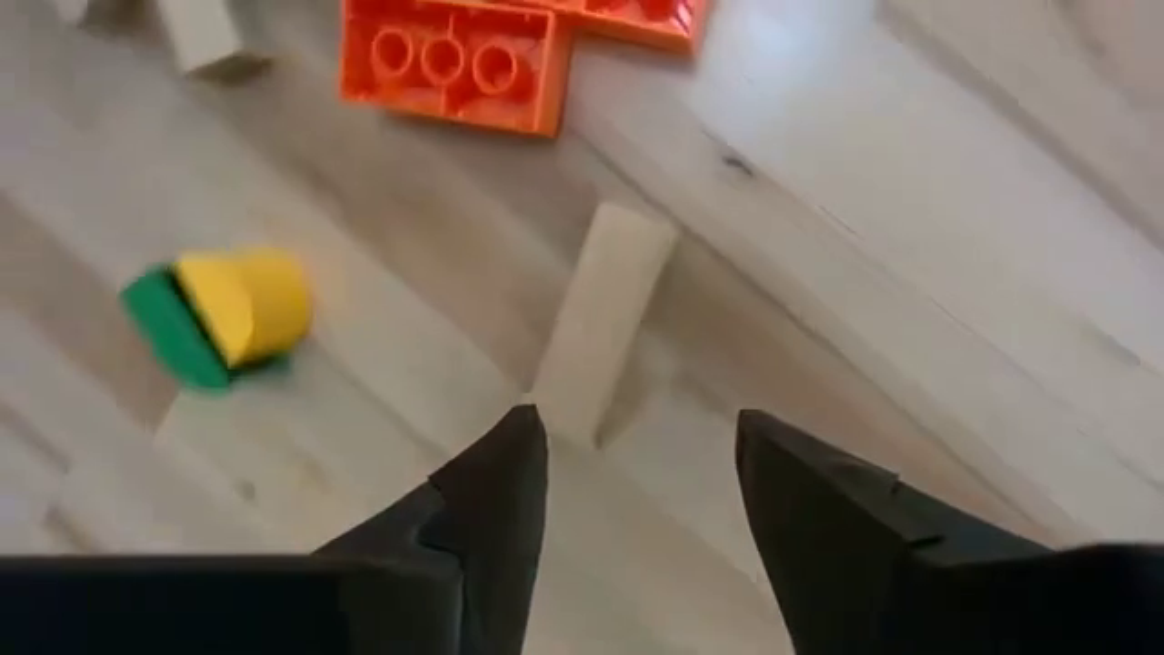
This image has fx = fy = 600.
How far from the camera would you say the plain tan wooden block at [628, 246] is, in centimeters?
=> About 18 centimeters.
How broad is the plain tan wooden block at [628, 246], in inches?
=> About 1 inch.
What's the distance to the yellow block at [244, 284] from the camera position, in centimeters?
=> About 19 centimeters.
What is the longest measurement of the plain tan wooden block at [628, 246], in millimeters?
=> About 75 millimeters.
